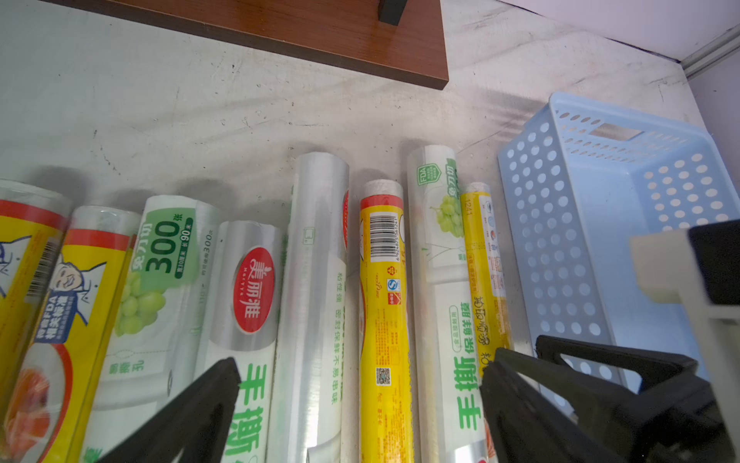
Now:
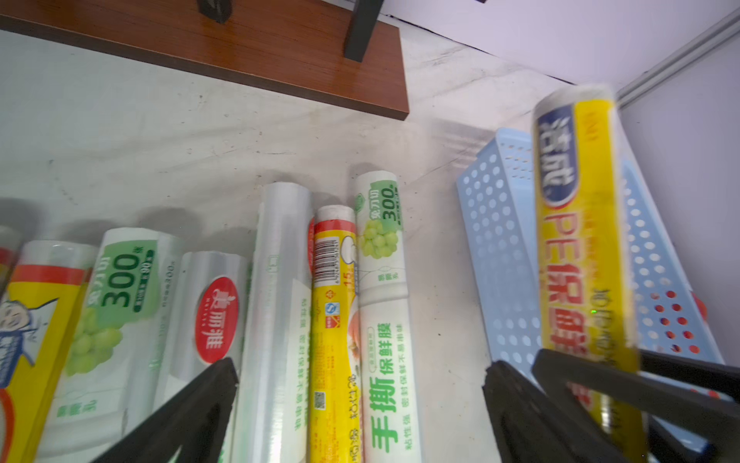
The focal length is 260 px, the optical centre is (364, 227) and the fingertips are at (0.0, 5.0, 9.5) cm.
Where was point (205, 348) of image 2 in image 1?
[243, 317]
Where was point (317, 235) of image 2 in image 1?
[366, 209]
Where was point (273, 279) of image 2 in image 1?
[309, 252]
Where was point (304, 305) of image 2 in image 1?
[340, 280]
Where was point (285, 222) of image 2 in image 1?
[320, 194]
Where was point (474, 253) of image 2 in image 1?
[517, 233]
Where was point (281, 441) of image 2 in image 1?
[319, 413]
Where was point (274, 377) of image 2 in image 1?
[310, 350]
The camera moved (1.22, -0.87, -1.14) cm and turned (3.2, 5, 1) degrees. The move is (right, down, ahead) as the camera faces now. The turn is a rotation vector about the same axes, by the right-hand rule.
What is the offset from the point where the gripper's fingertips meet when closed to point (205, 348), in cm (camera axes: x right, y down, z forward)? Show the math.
Same point in image 1: (243, 317)
Lens distortion: small
With the camera's turn undone = (243, 317) rotated by (-3.2, -5, -1) degrees = (213, 341)
Parallax in x = 213 − 205 = 8 px, too small to triangulate
Depth by eye ≈ 16.5 cm
Right of the camera ≈ -10.1 cm
Down from the camera ≈ 7.2 cm
Offset = (right, down, depth) − fingertips = (-10.1, 7.2, 16.5) − (0.0, 5.0, 9.5) = (-10.1, 2.2, 7.0) cm
Is that point where the fingertips would close? no
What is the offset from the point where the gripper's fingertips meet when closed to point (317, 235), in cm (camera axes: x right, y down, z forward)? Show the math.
Same point in image 1: (366, 209)
Lens distortion: small, but non-square pixels can throw off triangulation
Depth by eye ≈ 23.4 cm
Right of the camera = (x − centre x) × depth ÷ focal length = (317 − 364) × 23.4 ÷ 260 = -4.2 cm
Down from the camera = (y − centre y) × depth ÷ focal length = (235 − 227) × 23.4 ÷ 260 = 0.7 cm
Offset = (right, down, depth) − fingertips = (-4.2, 0.7, 23.4) − (0.0, 5.0, 9.5) = (-4.2, -4.3, 13.9) cm
Is that point where the fingertips would close? no
